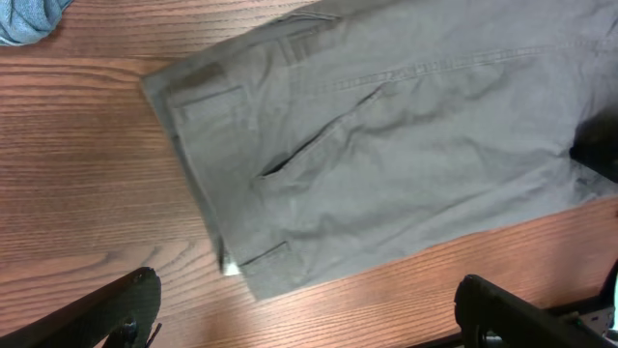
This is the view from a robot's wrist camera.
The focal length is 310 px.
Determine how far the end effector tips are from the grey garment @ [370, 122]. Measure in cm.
24 centimetres.
